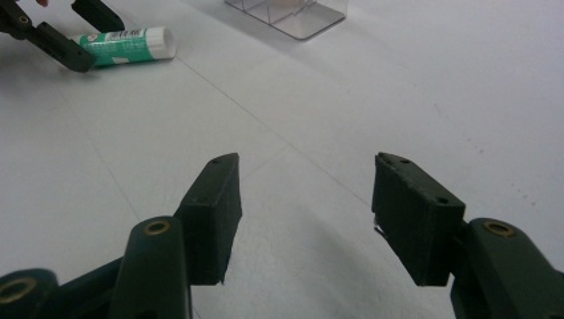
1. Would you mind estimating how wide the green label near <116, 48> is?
About 0.024 m
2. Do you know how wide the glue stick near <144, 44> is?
About 0.024 m
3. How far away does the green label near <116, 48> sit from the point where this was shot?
About 0.235 m
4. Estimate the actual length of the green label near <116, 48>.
About 0.051 m
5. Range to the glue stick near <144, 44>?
About 0.233 m
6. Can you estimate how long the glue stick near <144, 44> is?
About 0.068 m
